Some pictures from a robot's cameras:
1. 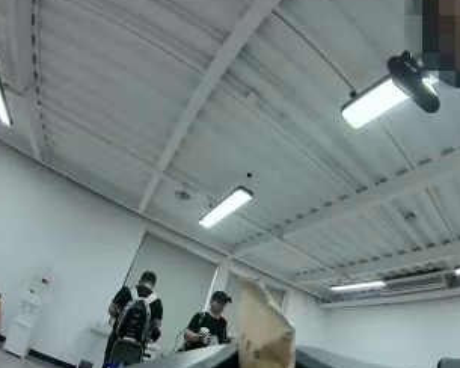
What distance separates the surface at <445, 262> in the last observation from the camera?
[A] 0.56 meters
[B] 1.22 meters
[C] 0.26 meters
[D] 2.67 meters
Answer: D
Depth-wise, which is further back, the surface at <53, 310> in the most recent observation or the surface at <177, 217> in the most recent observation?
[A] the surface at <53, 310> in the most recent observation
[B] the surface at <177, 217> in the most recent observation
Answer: B
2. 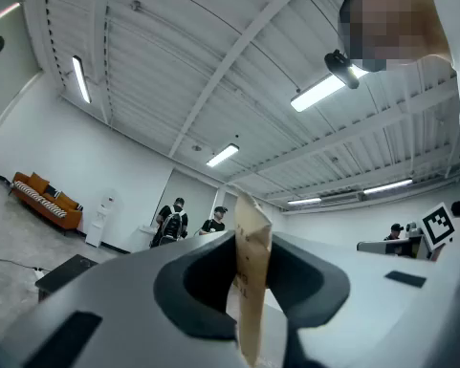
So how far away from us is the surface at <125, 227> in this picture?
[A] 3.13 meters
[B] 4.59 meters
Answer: A
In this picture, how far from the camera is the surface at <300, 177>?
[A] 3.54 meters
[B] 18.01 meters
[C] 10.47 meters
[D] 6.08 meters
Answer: A
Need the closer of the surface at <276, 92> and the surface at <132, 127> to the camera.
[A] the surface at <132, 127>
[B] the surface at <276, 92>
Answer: B
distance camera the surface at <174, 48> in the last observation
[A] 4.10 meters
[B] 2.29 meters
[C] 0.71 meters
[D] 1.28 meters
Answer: D
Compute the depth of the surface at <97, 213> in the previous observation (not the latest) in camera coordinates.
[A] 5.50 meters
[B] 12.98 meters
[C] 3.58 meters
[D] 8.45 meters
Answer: C
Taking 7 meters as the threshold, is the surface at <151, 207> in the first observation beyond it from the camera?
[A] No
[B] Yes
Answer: A
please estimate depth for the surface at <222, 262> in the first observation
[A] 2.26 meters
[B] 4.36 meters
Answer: B
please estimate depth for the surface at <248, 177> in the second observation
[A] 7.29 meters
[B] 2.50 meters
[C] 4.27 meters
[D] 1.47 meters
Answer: C
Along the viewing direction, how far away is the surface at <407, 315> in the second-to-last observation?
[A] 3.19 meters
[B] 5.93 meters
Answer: A
